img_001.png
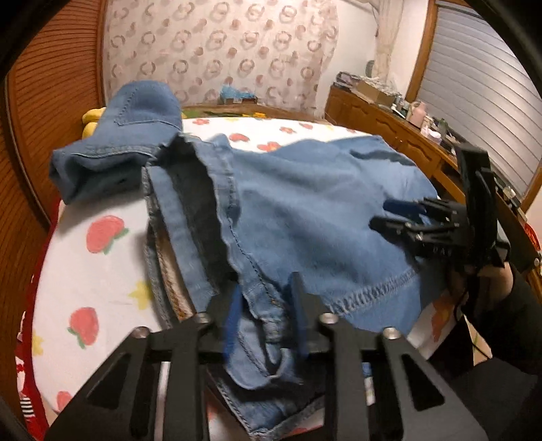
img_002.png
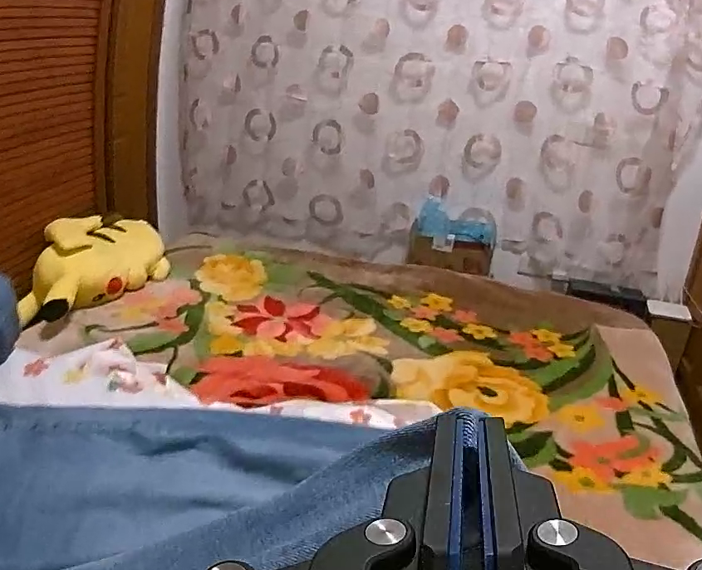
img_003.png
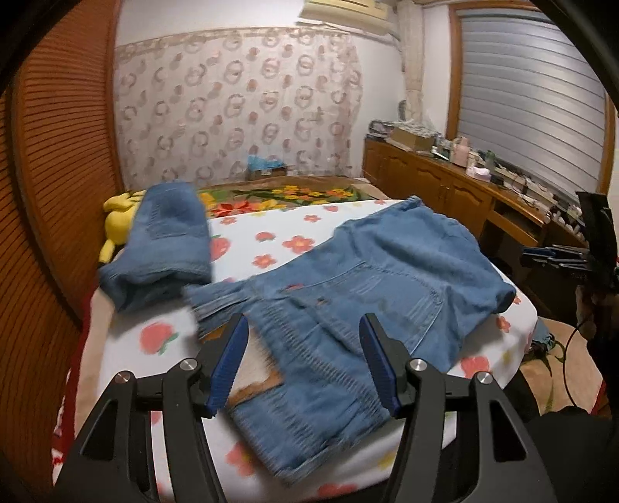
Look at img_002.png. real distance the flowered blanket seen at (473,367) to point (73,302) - 831 mm
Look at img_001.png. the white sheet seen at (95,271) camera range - 131 mm
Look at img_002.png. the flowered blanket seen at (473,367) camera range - 959 mm
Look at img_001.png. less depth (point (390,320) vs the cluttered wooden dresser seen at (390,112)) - Point (390,320)
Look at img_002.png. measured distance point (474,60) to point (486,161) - 398 mm
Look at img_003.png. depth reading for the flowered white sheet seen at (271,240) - 405 mm
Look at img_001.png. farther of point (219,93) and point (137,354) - Point (219,93)
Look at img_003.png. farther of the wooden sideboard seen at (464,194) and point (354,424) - The wooden sideboard seen at (464,194)
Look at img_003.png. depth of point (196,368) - 69 mm
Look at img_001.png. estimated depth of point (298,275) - 109 mm
